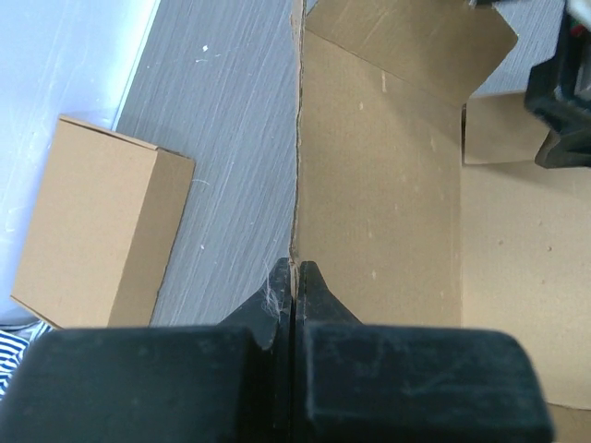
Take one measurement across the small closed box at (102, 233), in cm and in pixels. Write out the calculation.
Real span: about 19.5 cm
Opposite edges: (33, 213), (170, 253)
Apparent span = sqrt((170 - 33)^2 + (253 - 213)^2) = 143 px
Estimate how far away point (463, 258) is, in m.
0.34
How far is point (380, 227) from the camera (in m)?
0.22
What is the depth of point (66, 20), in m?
0.45
